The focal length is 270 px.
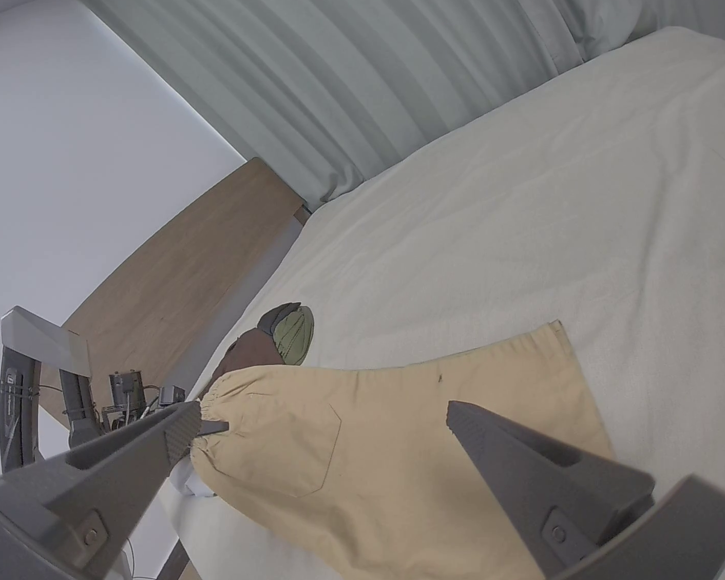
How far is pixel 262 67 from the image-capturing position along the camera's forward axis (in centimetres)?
94.4

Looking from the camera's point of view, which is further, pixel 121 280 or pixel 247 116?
pixel 247 116

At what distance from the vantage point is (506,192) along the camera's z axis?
1.562 feet

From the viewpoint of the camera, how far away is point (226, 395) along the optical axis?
1.160 feet

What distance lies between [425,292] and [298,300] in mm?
426

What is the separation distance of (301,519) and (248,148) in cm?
154.5

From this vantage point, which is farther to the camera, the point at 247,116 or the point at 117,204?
the point at 247,116

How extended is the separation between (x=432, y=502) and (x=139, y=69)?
6.654 ft

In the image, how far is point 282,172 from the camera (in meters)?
1.315

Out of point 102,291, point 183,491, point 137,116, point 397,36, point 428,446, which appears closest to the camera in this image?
point 428,446

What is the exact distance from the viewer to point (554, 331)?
25.0 centimetres

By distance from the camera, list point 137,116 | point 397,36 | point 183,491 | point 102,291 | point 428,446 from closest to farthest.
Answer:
point 428,446, point 183,491, point 102,291, point 397,36, point 137,116

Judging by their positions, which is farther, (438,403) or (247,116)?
(247,116)

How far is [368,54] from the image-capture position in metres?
0.847

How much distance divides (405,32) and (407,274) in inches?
37.86

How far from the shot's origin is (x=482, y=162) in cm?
62.7

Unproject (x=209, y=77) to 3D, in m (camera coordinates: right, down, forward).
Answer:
(-0.742, -1.079, 0.966)

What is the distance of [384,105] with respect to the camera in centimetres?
99.8

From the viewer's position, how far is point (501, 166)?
1.803 ft

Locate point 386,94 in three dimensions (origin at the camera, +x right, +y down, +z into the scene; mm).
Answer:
(124, -816, 962)

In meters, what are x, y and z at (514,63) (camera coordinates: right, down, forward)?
(0.614, -0.830, 0.746)

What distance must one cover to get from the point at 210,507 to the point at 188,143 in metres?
1.497

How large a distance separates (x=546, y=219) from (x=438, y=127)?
0.869 meters
